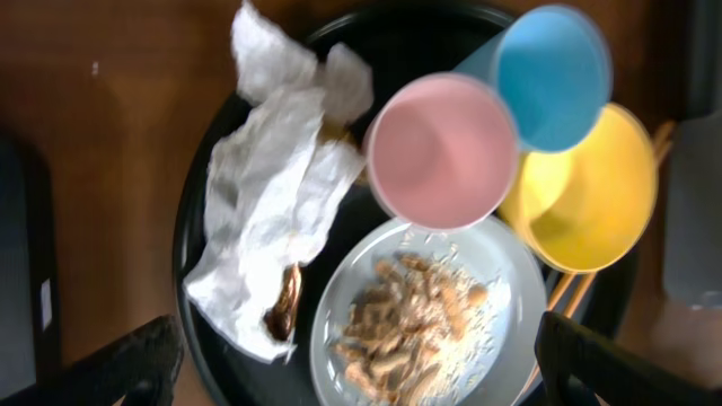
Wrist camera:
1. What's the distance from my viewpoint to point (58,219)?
The camera is 0.214 m from point (58,219).
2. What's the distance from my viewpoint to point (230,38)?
The camera is 0.233 m from point (230,38).
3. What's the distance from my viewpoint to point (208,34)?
The camera is 0.229 m from point (208,34).
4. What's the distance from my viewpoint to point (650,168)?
The camera is 0.270 m from point (650,168).
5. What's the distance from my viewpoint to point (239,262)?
The camera is 0.189 m from point (239,262).
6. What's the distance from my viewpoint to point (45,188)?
The camera is 0.208 m from point (45,188).
